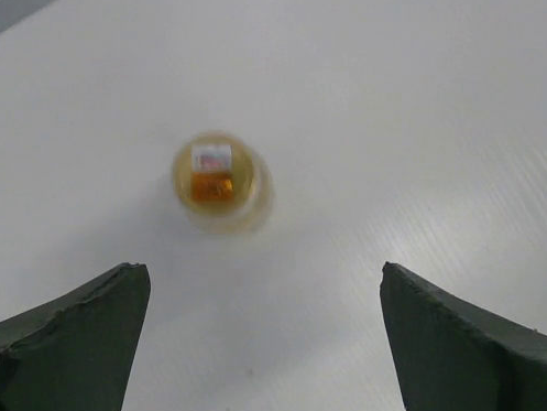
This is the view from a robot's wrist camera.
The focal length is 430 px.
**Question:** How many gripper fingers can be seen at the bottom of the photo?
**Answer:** Two

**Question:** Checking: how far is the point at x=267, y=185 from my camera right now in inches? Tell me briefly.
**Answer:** Estimated at 11.2 in.

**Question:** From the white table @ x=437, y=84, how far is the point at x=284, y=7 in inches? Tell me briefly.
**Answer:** Roughly 4.5 in in a straight line.

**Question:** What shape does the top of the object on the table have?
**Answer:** Round

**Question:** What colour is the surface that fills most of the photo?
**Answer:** The surface is a pale greyish white.

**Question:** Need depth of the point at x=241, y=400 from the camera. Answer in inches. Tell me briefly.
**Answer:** Maybe 10.6 in.

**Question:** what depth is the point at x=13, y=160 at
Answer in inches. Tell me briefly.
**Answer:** Around 11.6 in.

